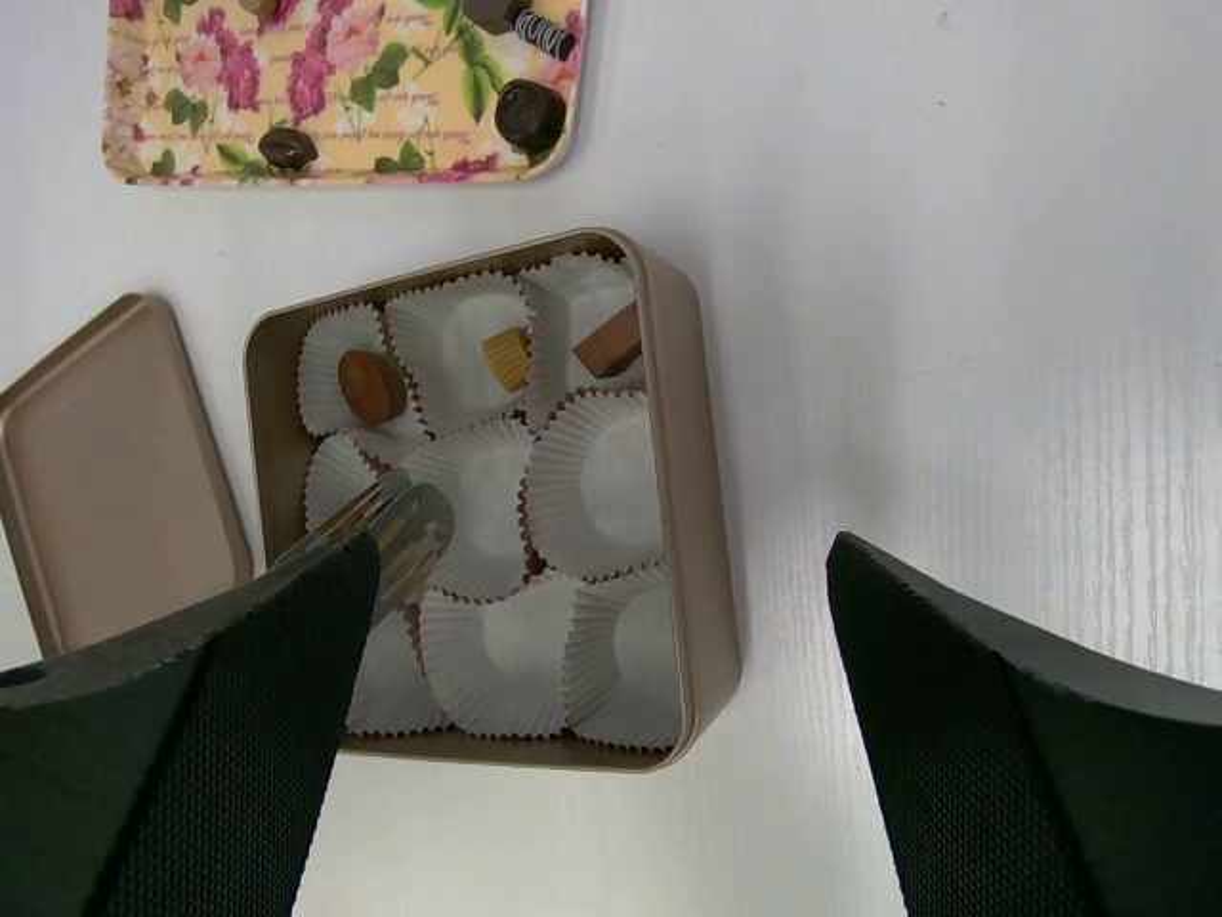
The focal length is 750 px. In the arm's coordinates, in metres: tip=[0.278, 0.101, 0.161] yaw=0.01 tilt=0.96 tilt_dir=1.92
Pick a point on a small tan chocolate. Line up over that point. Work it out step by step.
Small tan chocolate: at (371, 381)
Where the gripper would land: (772, 507)
Error right in the image ≈ -0.174 m
Error up in the image ≈ 0.053 m
Image right, in the arm's axes = (cos(yaw), sin(yaw)) = (cos(0.01), sin(0.01)) = (1.000, 0.010)
Image up, in the arm's axes = (-sin(yaw), cos(yaw)) = (-0.010, 1.000)
Move = error right · image right + error up · image up = -0.174 · (1.000, 0.010) + 0.053 · (-0.010, 1.000) = (-0.175, 0.051) m
Goal = tip + move = (0.278, 0.101) + (-0.175, 0.051) = (0.103, 0.152) m
Distance to move = √((-0.175)² + 0.051²) = 0.182 m
Already lined up (within 0.02 m)? 0.182 ≥ 0.02, so no
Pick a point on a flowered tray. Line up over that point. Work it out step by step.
Flowered tray: at (392, 85)
Where the gripper would land: (772, 507)
Error right in the image ≈ -0.174 m
Error up in the image ≈ 0.192 m
Image right, in the arm's axes = (cos(yaw), sin(yaw)) = (cos(0.01), sin(0.01)) = (1.000, 0.010)
Image up, in the arm's axes = (-sin(yaw), cos(yaw)) = (-0.010, 1.000)
Move = error right · image right + error up · image up = -0.174 · (1.000, 0.010) + 0.192 · (-0.010, 1.000) = (-0.176, 0.190) m
Goal = tip + move = (0.278, 0.101) + (-0.176, 0.190) = (0.102, 0.291) m
Distance to move = √((-0.176)² + 0.190²) = 0.259 m
Already lined up (within 0.02 m)? 0.259 ≥ 0.02, so no
